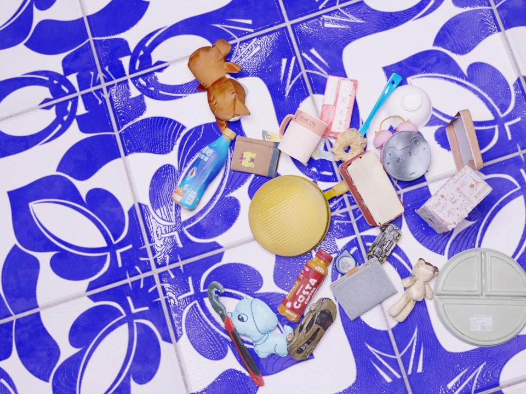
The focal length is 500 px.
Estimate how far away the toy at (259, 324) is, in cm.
117.5
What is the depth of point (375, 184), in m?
1.12
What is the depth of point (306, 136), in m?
1.16
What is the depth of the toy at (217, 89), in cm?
122.3
